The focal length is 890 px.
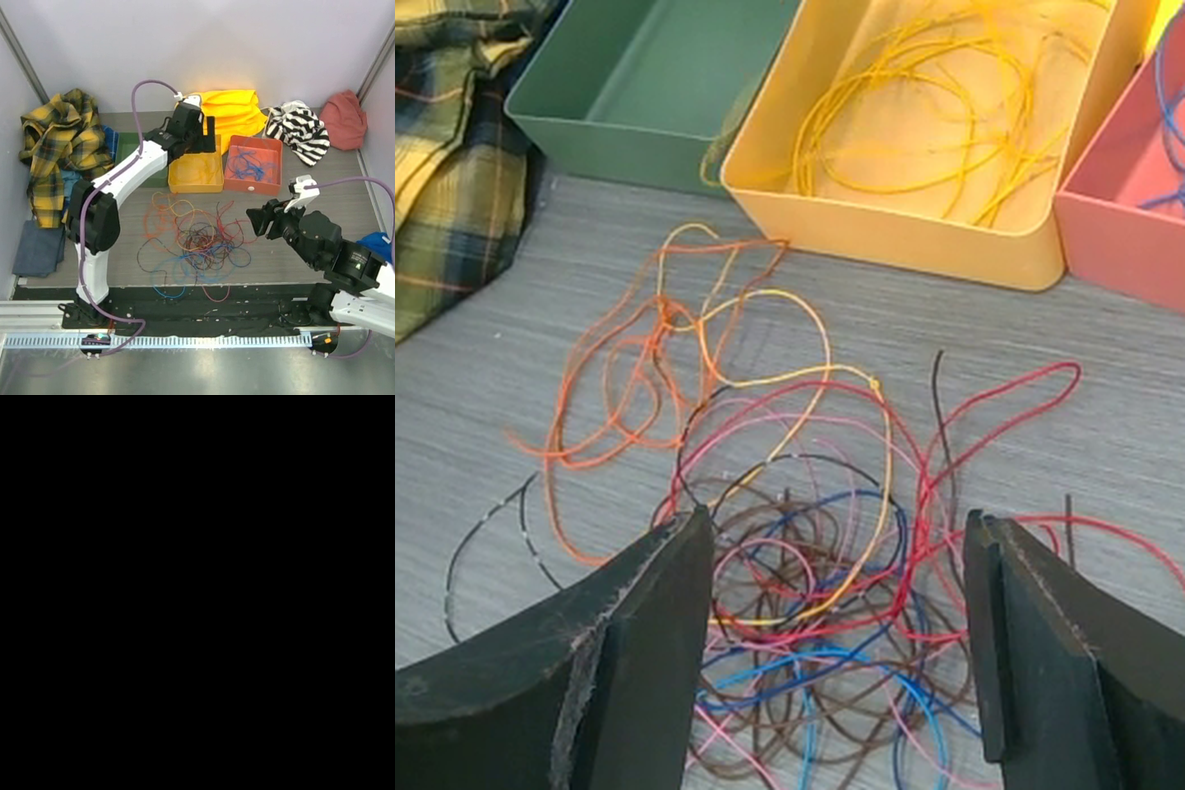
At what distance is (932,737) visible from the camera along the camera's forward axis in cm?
36.4

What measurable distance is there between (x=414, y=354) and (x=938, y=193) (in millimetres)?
355

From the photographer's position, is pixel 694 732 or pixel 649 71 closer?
pixel 694 732

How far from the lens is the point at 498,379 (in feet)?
1.83

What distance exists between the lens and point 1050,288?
17.35 inches

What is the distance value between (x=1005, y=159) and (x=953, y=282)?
3.05 inches

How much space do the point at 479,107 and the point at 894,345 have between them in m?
0.33

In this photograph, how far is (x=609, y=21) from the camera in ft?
2.08

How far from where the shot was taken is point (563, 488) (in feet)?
1.65

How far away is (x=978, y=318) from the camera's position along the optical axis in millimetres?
449

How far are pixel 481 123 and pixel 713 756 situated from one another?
16.65 inches

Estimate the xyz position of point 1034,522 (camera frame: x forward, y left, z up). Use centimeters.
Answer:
(39.0, -11.0, -5.7)

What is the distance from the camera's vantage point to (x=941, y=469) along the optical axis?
1.375 feet

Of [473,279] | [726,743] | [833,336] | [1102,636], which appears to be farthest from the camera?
[473,279]

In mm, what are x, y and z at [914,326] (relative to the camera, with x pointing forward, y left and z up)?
(461, -65, 35)

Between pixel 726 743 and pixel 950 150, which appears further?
pixel 950 150

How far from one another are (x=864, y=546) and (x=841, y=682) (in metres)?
0.06

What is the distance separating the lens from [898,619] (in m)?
0.39

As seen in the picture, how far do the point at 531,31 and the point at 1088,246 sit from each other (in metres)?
0.40

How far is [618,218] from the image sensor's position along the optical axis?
583mm

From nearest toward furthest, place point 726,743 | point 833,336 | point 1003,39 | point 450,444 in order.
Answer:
point 726,743 < point 833,336 < point 1003,39 < point 450,444

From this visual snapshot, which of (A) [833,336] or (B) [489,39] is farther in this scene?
(B) [489,39]

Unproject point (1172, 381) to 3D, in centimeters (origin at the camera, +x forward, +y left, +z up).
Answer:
(39.5, -17.6, 0.6)
